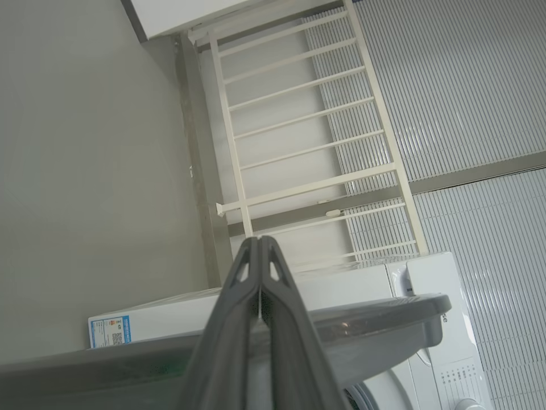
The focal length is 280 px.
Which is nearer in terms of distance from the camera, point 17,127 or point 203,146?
point 17,127

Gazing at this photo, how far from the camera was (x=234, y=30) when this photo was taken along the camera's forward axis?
156.9 centimetres

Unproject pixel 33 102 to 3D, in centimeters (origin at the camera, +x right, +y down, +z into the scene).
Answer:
(-57.5, -24.6, 61.7)

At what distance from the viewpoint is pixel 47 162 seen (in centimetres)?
62.7

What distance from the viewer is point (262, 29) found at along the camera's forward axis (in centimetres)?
156.5

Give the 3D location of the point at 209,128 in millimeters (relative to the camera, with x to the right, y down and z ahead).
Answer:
(-356, -423, 1528)

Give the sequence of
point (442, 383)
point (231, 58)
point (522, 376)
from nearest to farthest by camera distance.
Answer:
point (442, 383) < point (522, 376) < point (231, 58)

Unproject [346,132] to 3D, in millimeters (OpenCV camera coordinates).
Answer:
(352, -349, 1362)

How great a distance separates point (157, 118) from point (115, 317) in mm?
907

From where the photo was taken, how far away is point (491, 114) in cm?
125.6

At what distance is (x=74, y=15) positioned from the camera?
2.670 ft

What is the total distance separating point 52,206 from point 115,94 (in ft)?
1.702

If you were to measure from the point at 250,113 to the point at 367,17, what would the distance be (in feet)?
2.556

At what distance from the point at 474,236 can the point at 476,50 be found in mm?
880

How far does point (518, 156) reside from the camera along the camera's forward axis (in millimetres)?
1204

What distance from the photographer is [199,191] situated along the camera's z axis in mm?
1356

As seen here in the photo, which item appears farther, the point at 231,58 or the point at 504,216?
the point at 231,58

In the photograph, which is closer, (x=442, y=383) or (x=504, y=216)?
(x=442, y=383)

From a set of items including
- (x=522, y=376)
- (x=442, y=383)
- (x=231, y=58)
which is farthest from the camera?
(x=231, y=58)

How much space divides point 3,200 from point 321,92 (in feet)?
4.308

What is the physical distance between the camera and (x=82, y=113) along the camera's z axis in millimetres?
770

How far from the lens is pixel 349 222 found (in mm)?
1256

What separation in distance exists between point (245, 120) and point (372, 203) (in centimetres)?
76.0
